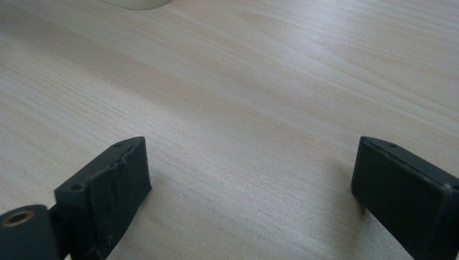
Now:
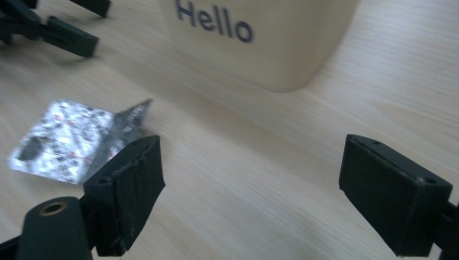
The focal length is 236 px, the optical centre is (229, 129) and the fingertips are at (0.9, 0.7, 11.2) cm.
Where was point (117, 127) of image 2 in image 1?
out of view
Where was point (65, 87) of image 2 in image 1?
out of view
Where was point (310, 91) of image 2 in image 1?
[175, 7]
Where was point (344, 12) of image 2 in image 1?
out of view
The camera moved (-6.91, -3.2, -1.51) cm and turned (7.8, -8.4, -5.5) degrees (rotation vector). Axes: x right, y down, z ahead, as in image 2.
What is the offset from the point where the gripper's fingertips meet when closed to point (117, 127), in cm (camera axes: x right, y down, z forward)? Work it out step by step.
Match in image 1: out of view, so can't triangulate
Depth ≈ 15.5 cm
Right of the camera = (x - centre x) · depth / focal length = (117 - 229) · 15.5 / 236 = -7.4 cm
Down from the camera = (y - centre y) · depth / focal length = (127 - 129) · 15.5 / 236 = -0.1 cm
From the fingertips = (right, down, depth) - fingertips = (-7.4, -0.1, 15.5) - (0.9, 0.7, 11.2) = (-8.3, -0.8, 4.3) cm
Between the fingers? no
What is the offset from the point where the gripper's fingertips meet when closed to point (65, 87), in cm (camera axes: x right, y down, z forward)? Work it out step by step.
Match in image 1: out of view, so can't triangulate
Depth ≈ 21.0 cm
Right of the camera = (x - centre x) · depth / focal length = (65 - 229) · 21.0 / 236 = -14.6 cm
Down from the camera = (y - centre y) · depth / focal length = (87 - 129) · 21.0 / 236 = -3.7 cm
From the fingertips = (right, down, depth) - fingertips = (-14.6, -3.7, 21.0) - (0.9, 0.7, 11.2) = (-15.5, -4.4, 9.8) cm
Between the fingers? no
